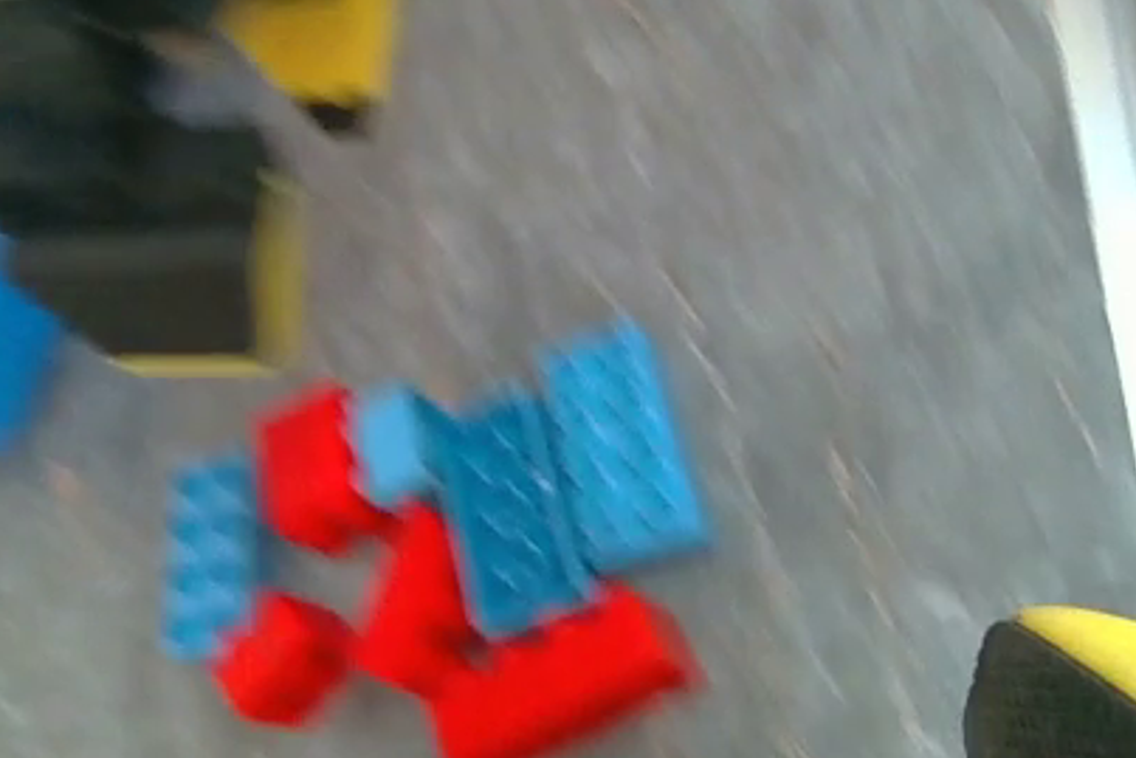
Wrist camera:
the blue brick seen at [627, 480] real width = 34 millimeters.
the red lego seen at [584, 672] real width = 29 millimeters.
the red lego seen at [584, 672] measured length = 66 millimeters.
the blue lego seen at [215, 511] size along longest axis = 64 millimeters.
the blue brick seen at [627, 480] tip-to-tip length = 66 millimeters.
